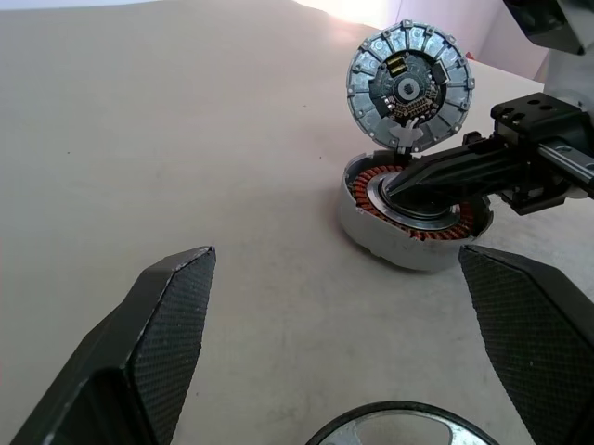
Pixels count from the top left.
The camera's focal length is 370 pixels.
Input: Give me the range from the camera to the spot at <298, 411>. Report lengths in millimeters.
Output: about 151 mm
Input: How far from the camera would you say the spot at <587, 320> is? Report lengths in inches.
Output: about 2.4 in
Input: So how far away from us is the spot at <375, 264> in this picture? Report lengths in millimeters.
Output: about 221 mm
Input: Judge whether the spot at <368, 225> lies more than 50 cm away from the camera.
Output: no
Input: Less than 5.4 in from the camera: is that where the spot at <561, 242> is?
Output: no
